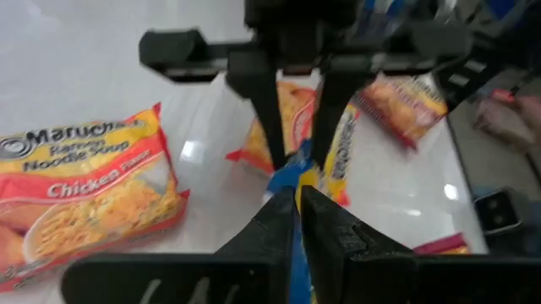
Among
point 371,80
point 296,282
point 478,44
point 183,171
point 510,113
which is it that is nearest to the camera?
point 296,282

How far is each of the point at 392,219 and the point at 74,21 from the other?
1.397 feet

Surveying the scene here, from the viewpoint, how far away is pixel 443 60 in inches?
5.98

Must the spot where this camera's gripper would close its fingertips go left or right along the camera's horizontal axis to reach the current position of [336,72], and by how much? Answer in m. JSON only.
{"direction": "right", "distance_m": 0.024}

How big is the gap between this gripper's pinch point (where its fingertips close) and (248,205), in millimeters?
152

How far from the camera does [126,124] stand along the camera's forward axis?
22.9cm

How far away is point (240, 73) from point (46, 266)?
16.8 cm

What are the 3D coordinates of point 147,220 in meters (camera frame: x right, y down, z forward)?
(-0.088, 0.046, 0.190)

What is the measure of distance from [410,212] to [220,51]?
262 millimetres

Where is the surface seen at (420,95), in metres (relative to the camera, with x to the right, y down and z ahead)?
(0.201, -0.080, 0.369)

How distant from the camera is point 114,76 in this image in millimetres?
292

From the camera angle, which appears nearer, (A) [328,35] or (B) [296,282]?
(B) [296,282]

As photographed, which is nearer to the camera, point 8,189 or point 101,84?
point 8,189

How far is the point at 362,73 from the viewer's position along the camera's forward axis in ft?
0.475

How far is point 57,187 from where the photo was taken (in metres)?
0.189

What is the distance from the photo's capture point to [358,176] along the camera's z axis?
30.9cm

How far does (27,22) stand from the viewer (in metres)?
0.298

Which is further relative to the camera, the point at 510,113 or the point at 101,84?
the point at 510,113

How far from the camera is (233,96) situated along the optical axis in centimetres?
32.3

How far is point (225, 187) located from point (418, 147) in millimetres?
263

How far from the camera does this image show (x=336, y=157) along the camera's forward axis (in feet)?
0.896

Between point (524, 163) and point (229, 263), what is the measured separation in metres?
2.616

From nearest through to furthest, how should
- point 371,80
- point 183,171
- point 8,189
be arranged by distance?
point 371,80 < point 8,189 < point 183,171

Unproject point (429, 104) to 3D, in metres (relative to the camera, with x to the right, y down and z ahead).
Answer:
(0.211, -0.068, 0.366)

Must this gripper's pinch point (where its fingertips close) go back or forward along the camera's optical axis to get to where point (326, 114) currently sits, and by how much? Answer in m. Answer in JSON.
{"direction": "forward", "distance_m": 0.051}

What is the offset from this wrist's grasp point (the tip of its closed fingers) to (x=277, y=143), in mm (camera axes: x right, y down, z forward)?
(-7, -26, 56)

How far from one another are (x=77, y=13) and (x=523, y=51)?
0.824 m
